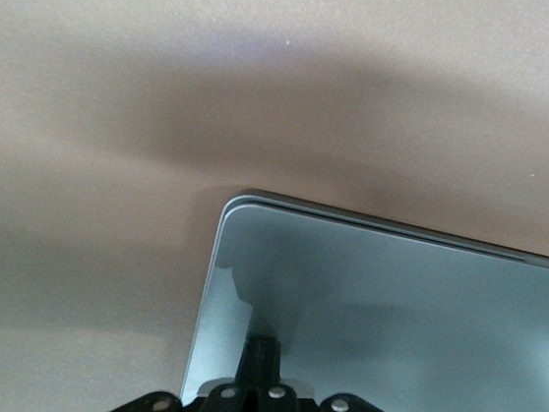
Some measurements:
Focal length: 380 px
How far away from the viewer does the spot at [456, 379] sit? 0.181 metres.
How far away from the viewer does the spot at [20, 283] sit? 0.152 metres.
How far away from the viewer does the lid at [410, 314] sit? 0.164 metres.
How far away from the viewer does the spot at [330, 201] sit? 0.145 metres.
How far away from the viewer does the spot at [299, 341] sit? 0.166 metres.
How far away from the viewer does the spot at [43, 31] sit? 0.115 metres.
